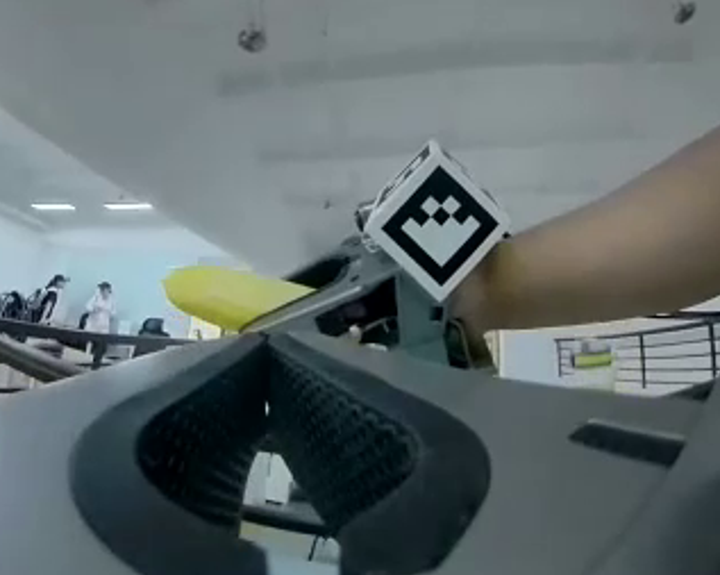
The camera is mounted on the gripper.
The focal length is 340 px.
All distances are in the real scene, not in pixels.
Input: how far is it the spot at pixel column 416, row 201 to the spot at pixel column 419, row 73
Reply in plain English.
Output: Just about 3.5 meters.
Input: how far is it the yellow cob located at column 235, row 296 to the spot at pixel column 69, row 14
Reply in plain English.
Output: Just about 2.3 meters.
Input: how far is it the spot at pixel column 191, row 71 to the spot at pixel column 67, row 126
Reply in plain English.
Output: Just about 1.6 meters.
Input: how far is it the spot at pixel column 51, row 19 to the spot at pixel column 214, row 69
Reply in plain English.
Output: Just about 1.8 meters.
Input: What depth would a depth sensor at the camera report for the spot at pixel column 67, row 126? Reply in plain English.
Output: Around 1.4 meters.
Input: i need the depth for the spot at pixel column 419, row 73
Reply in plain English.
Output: 3.0 meters from the camera.
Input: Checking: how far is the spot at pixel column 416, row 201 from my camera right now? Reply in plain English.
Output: 0.2 meters or so.
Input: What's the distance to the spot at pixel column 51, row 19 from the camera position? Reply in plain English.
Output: About 1.0 meters from the camera.
